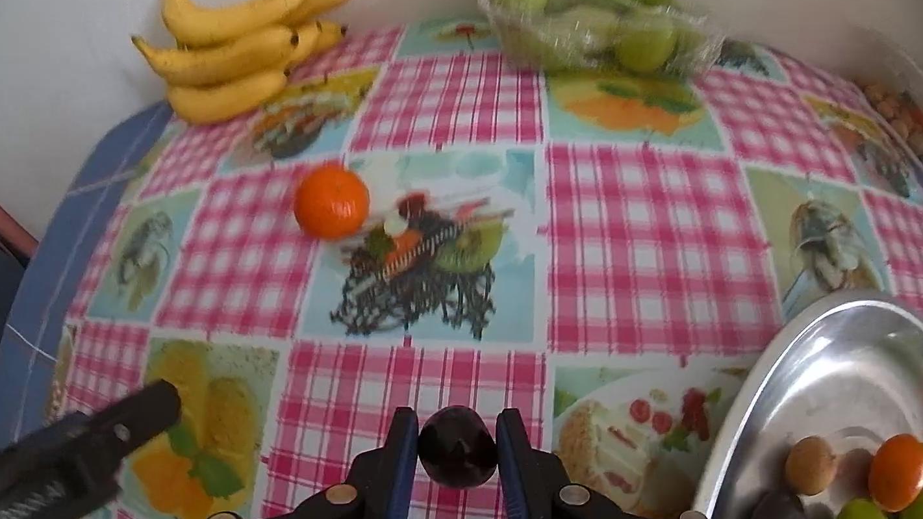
Comparing closeness to the camera, which of these claims is accurate: the dark round plum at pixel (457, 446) is nearer or the orange fruit at pixel (331, 202) is nearer? The dark round plum is nearer.
If pixel rows were numbered from the bottom of the photo upward, which of the orange fruit at pixel (331, 202) or the dark round plum would sit on a lower-numbered row? The dark round plum.
